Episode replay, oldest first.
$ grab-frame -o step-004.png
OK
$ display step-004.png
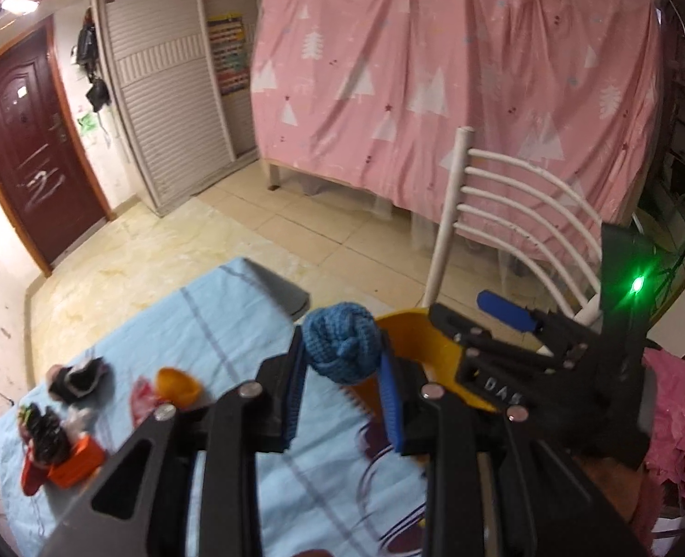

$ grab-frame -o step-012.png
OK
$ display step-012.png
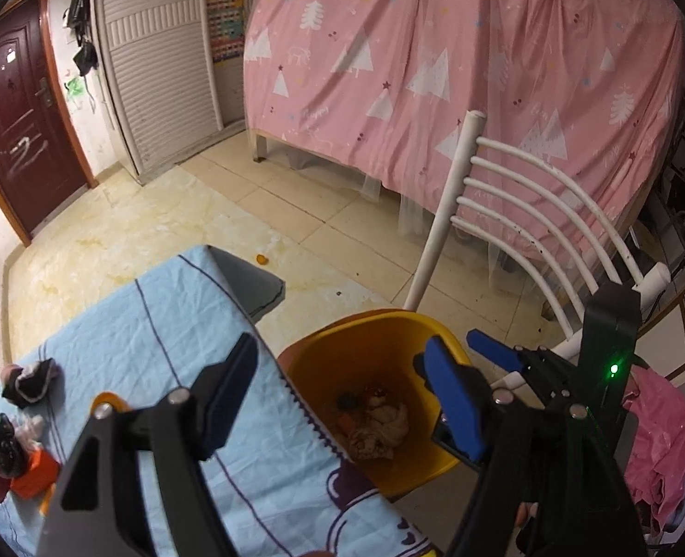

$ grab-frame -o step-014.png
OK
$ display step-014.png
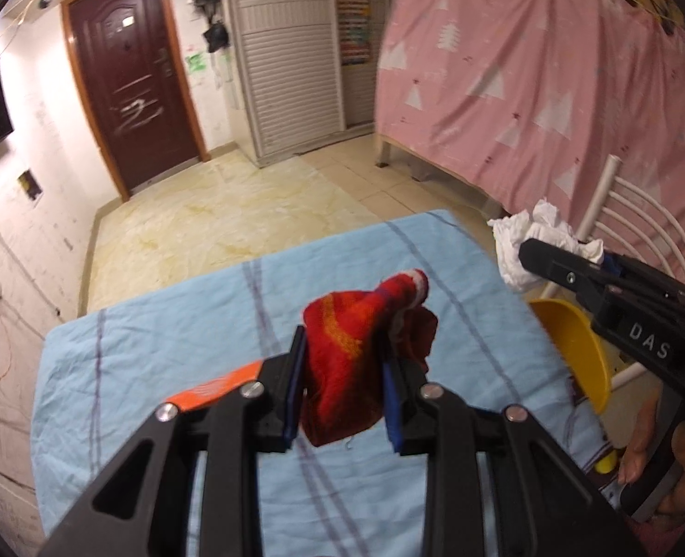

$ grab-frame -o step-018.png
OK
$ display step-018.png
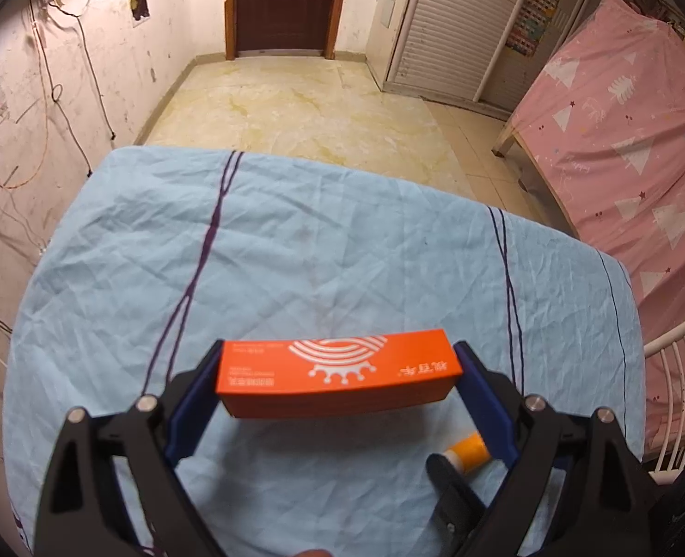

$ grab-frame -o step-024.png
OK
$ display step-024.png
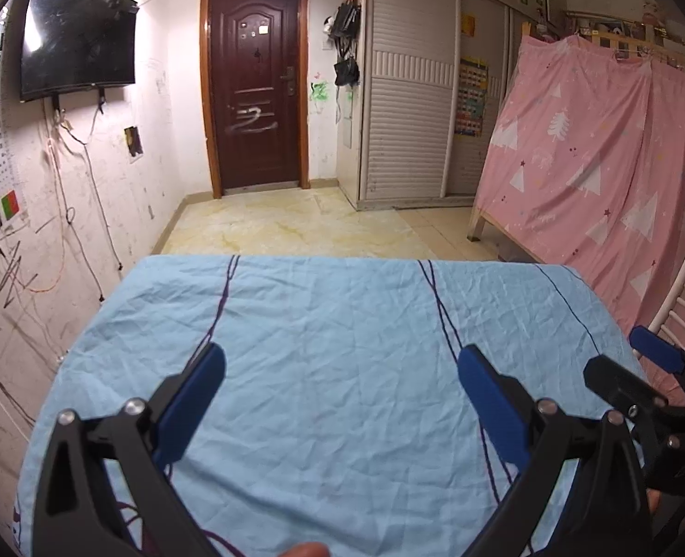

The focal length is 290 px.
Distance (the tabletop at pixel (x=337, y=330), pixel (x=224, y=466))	5.2 in
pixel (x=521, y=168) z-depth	51.7 in
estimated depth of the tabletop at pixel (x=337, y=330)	8.8 in
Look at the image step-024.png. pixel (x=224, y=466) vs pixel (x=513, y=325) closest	pixel (x=224, y=466)
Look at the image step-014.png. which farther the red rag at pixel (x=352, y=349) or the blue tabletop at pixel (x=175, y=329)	the blue tabletop
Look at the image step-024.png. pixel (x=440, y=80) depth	64.5 in
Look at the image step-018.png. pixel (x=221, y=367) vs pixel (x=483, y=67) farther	pixel (x=483, y=67)
